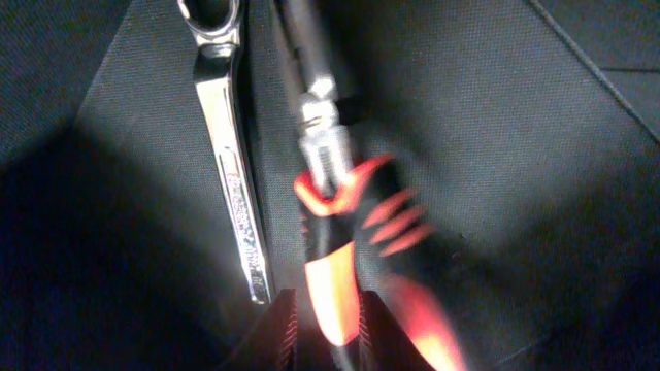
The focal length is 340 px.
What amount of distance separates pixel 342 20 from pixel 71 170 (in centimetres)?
12.0

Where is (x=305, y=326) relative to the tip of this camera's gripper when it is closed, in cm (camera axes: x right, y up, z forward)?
(-0.9, -2.8, 5.2)

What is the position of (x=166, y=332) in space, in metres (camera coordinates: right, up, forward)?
(-0.071, -0.065, 0.147)

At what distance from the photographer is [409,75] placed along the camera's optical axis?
0.103 metres

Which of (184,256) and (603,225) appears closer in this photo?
(603,225)

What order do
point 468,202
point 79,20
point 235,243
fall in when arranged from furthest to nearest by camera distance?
1. point 235,243
2. point 468,202
3. point 79,20

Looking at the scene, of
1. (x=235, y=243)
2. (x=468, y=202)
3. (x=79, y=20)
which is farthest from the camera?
(x=235, y=243)

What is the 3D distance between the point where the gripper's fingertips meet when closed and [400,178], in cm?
5.0

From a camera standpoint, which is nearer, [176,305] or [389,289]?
[389,289]

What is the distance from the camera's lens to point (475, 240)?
0.398 feet

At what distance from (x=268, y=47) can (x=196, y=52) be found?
24 mm

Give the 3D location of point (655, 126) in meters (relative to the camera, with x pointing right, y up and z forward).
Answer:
(0.095, 0.017, 0.096)

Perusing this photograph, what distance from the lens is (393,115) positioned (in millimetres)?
108

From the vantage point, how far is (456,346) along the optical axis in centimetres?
13.8

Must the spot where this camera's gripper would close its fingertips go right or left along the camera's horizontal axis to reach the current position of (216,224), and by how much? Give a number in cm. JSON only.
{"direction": "left", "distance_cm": 4.4}

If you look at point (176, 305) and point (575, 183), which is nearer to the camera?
point (575, 183)

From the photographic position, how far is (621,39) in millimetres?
78

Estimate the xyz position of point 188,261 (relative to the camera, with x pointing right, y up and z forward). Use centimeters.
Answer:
(-6.0, -3.3, 14.3)

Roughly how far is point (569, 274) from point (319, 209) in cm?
9.5

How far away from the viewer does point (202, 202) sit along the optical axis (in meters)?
0.131

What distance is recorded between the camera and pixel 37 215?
137 mm

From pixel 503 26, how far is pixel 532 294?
0.317 ft

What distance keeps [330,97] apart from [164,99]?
61 millimetres

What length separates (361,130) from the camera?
0.365ft

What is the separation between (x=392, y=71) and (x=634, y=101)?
6.8cm

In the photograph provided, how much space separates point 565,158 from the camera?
106mm

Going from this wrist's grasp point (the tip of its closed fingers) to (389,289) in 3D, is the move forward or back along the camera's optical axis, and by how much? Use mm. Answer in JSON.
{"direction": "forward", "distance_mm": 38}
